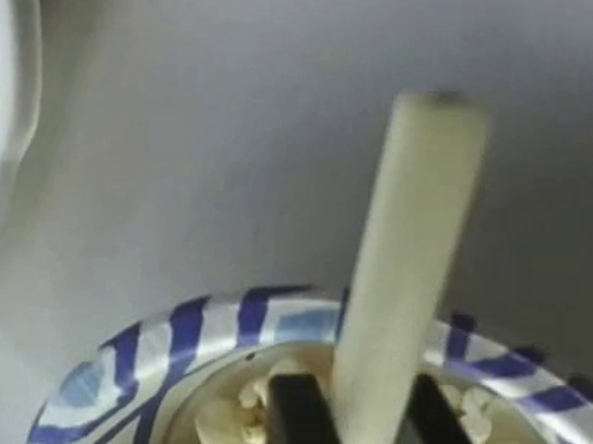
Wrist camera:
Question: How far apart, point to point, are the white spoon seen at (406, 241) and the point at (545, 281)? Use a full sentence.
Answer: Measured in 3D, the distance from the white spoon seen at (406, 241) to the point at (545, 281) is 9.8 centimetres.

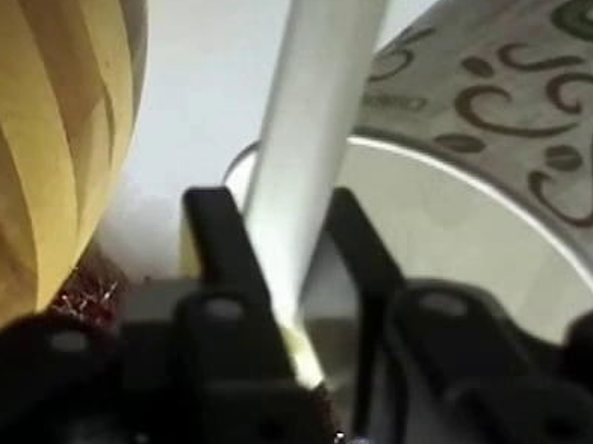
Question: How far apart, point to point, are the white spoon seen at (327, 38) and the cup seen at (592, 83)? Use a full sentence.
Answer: Measured in 3D, the distance from the white spoon seen at (327, 38) to the cup seen at (592, 83) is 9.6 centimetres.

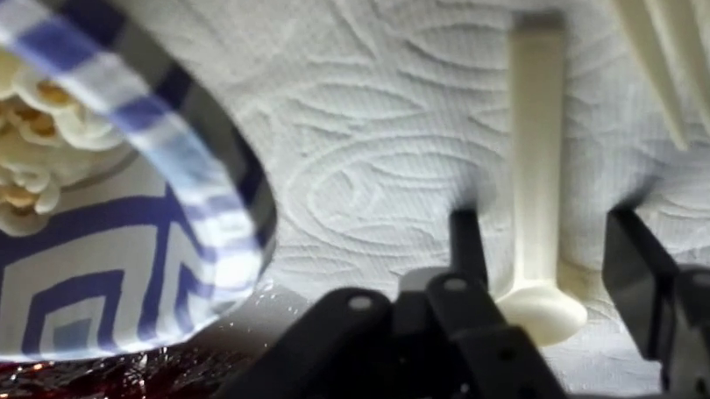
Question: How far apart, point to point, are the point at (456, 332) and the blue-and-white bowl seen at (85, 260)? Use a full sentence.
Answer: Measured in 3D, the distance from the point at (456, 332) to the blue-and-white bowl seen at (85, 260) is 9.0 centimetres.

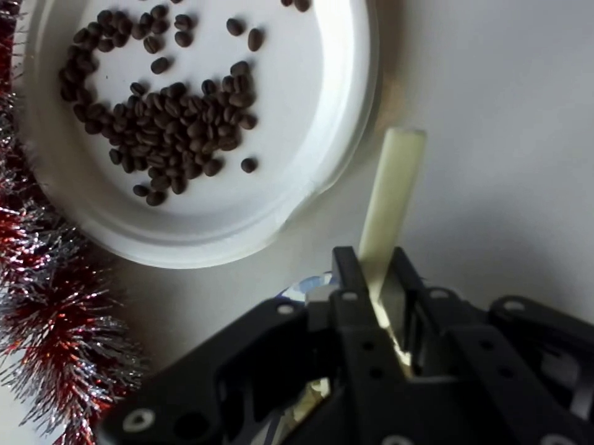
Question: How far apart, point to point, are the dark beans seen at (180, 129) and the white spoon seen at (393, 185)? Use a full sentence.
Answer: Measured in 3D, the distance from the dark beans seen at (180, 129) to the white spoon seen at (393, 185) is 16.4 centimetres.

